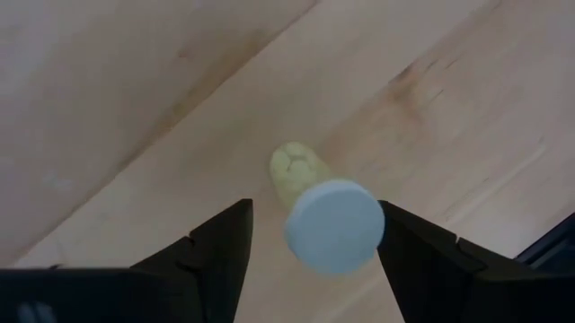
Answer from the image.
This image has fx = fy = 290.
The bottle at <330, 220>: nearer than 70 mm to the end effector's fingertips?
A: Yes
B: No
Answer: A
